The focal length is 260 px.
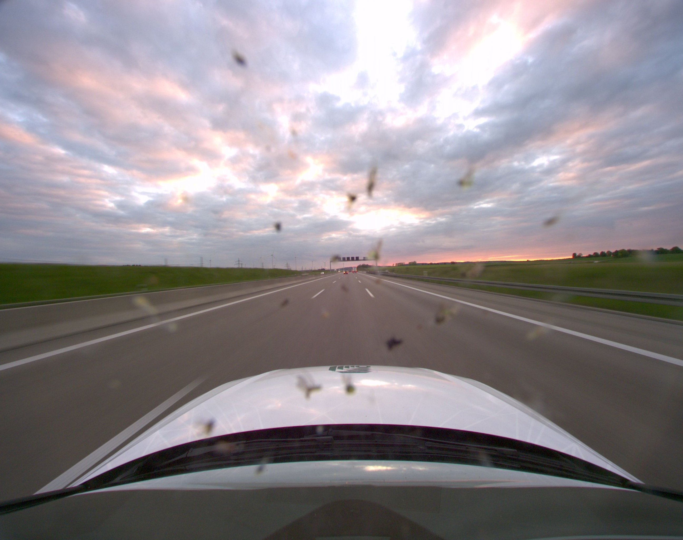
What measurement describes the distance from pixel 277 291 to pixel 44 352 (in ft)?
45.5

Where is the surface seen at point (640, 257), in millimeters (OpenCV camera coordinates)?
(12987, -466, 11289)

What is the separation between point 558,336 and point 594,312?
15.3 ft

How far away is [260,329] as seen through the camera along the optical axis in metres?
6.71

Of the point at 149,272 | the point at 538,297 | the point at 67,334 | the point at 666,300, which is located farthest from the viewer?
the point at 149,272

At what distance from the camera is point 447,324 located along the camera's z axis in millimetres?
6915

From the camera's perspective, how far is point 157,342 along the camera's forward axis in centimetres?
558

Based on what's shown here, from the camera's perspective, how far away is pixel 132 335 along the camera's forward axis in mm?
6205

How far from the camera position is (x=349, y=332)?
6.19 m

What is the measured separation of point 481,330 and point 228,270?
69.7 metres

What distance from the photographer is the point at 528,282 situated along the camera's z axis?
576 inches

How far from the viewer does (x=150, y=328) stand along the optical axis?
7.02 meters

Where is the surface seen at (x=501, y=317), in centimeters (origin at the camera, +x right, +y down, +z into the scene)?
(479, 149, 792)

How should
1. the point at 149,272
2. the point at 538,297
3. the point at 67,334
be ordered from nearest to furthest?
the point at 67,334, the point at 538,297, the point at 149,272

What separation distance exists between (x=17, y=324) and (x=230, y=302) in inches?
297

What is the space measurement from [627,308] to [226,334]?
40.1 ft

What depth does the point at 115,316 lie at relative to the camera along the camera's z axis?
300 inches

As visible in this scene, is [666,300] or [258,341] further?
[666,300]

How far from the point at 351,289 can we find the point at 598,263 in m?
14.6

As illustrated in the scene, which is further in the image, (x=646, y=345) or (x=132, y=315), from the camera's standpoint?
(x=132, y=315)

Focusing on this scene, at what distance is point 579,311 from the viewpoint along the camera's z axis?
28.3 feet

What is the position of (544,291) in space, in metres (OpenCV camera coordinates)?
(9.30, 1.07, 12.03)

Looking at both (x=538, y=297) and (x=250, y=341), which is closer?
(x=250, y=341)
